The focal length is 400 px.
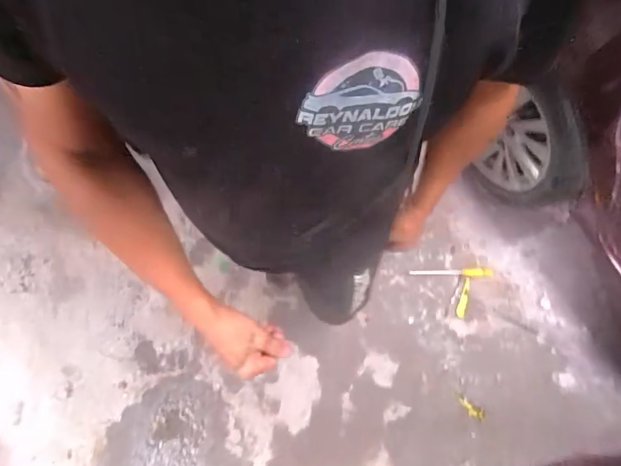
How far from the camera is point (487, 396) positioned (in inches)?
49.01

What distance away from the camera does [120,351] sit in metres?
1.339

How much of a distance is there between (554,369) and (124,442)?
4.568ft

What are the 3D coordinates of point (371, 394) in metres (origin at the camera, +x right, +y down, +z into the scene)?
(0.195, 0.518, 1.271)

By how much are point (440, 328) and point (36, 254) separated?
4.666ft

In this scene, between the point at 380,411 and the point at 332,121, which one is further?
the point at 380,411

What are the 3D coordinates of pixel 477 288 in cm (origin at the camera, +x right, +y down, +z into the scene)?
(56.8, 18.9, 134.3)

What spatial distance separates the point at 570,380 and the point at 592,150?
797mm

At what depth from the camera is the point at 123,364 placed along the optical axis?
133.1 centimetres

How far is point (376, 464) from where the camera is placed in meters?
1.216

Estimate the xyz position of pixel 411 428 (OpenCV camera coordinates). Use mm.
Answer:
(317, 615, 1245)

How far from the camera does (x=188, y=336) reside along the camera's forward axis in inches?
52.88

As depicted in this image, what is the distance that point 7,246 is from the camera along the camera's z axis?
1.373 m

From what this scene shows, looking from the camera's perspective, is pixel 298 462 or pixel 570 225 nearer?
pixel 298 462

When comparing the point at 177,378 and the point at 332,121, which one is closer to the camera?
the point at 332,121

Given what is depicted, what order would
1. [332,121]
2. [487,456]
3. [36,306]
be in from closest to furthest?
1. [332,121]
2. [487,456]
3. [36,306]

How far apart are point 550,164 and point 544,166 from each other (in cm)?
2.3

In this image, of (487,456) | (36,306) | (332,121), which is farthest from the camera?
(36,306)

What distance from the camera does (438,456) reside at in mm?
1212

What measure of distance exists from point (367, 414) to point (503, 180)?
87.5 cm

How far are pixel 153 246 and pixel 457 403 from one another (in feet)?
3.799

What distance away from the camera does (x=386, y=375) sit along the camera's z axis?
1.290 m

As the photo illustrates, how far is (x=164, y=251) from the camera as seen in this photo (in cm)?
46.0
